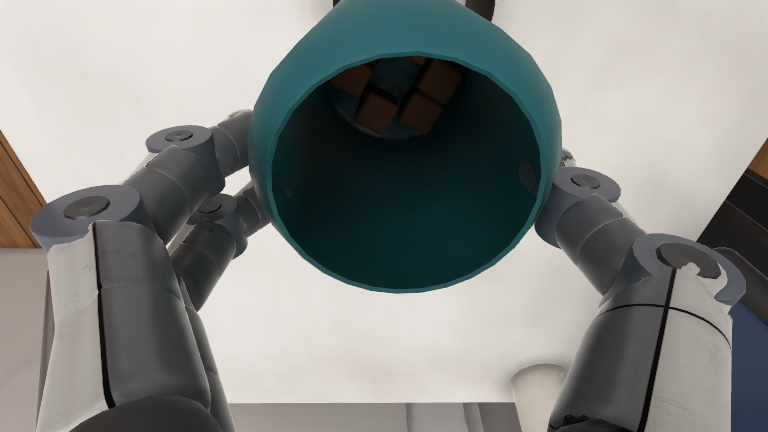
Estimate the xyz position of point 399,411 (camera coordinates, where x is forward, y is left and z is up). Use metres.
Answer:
(0.860, -0.036, -0.459)

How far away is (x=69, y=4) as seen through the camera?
0.304 metres

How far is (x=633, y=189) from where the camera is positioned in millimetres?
421

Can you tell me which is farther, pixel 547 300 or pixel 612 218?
pixel 547 300

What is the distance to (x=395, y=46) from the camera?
78 mm

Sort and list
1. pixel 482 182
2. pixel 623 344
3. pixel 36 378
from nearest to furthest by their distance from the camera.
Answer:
pixel 623 344
pixel 482 182
pixel 36 378

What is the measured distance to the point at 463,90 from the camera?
0.711ft

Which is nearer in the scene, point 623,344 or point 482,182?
point 623,344

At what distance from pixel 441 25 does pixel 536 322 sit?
0.570 m

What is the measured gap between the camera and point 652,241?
0.081 meters

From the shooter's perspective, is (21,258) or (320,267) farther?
(21,258)

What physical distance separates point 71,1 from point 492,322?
0.602m

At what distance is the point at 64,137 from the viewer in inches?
14.70

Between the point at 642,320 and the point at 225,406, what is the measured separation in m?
0.077

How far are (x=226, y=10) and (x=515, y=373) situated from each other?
673 mm

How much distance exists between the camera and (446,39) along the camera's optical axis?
7.9 centimetres

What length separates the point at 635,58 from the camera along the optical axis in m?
0.336

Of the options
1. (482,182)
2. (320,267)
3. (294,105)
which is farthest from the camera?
(482,182)

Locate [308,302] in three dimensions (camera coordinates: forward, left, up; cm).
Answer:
(52.9, 10.9, -12.5)

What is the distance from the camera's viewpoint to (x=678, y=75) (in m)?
0.345

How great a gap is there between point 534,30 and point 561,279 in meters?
0.333

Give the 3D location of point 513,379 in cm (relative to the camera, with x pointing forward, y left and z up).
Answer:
(65.1, -23.0, -29.0)

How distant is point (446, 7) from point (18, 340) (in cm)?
163.8
